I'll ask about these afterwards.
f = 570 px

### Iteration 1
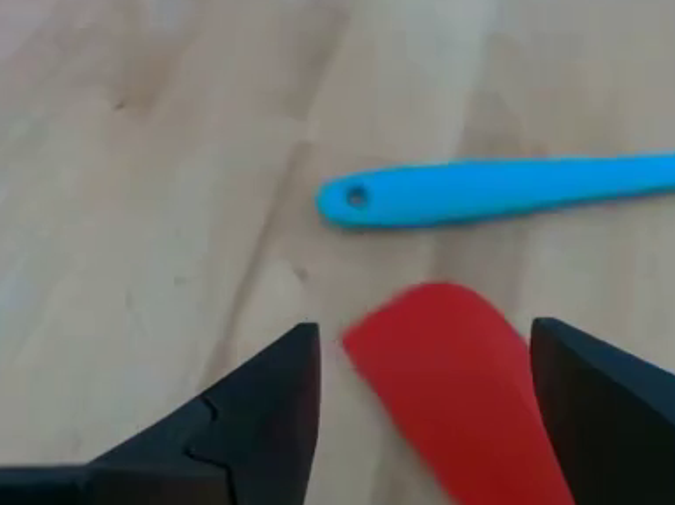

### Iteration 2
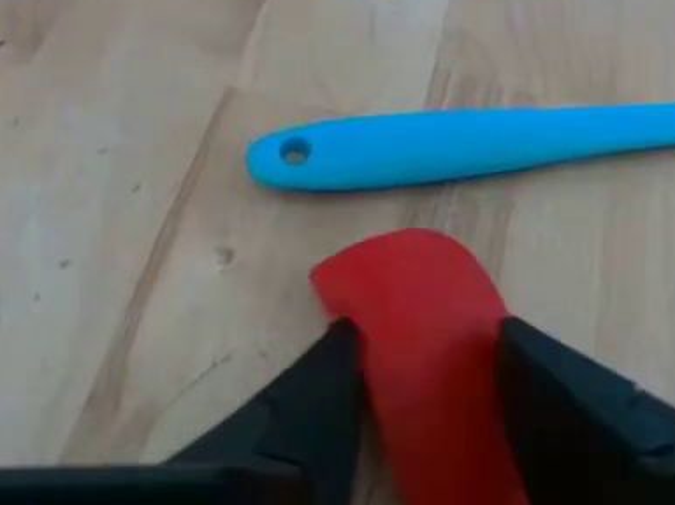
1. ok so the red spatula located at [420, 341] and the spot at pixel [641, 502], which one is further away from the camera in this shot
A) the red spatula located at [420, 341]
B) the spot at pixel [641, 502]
A
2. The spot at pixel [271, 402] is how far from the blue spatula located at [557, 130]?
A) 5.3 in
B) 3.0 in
B
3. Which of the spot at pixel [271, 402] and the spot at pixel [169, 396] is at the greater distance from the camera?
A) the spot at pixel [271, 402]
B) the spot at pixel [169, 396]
B
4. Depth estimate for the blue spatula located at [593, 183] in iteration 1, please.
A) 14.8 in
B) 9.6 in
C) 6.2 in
C
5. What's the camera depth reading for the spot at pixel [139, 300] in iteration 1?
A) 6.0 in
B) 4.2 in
A
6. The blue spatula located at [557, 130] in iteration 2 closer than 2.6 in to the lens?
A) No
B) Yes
A
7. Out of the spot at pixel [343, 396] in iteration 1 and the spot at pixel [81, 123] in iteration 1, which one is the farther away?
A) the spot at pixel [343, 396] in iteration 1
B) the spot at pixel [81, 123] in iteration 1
B
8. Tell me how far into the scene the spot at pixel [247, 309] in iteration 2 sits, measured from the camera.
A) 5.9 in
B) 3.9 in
B
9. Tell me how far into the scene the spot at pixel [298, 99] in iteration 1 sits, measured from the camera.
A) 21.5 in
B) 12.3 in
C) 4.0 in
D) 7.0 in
D
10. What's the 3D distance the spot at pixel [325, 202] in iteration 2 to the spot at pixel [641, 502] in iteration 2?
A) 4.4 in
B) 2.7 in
B
